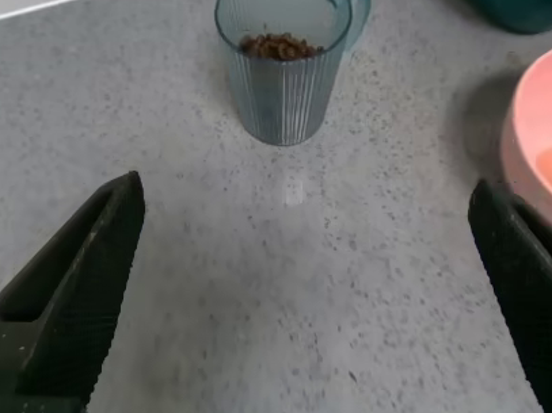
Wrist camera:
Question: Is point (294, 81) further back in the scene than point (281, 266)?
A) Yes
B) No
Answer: B) No

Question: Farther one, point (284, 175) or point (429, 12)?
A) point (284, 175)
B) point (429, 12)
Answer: B) point (429, 12)

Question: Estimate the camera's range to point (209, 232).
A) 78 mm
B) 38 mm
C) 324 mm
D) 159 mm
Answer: C) 324 mm

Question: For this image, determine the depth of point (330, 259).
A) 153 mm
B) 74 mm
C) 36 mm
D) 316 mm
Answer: D) 316 mm

